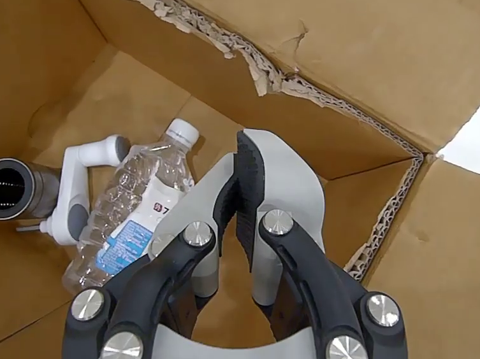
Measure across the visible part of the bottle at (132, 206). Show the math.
Physical size ≈ 17.7 cm
Opposite edges: (72, 292), (191, 124)
Size in the image = √((191 - 72)² + (292 - 124)²) = 206 px
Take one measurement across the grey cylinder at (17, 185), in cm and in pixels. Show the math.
Physical size ≈ 4.7 cm
Opposite edges: (17, 159), (17, 218)
Size in the image = 218 - 159 = 59 px
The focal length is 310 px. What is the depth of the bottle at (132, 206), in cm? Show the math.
Distance from the camera = focal length × physical size / size in the image = 310 × 17.7 / 206 = 26.6 cm
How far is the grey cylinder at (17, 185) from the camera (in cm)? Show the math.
Distance from the camera = focal length × physical size / size in the image = 310 × 4.7 / 59 = 24.7 cm
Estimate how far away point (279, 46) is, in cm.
17.5
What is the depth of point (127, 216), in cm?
27.1
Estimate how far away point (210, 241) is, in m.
0.087
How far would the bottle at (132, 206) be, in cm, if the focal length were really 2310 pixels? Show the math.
Distance from the camera = focal length × physical size / size in the image = 2310 × 17.7 / 206 = 198.5 cm
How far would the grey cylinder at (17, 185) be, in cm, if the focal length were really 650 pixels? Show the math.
Distance from the camera = focal length × physical size / size in the image = 650 × 4.7 / 59 = 51.8 cm
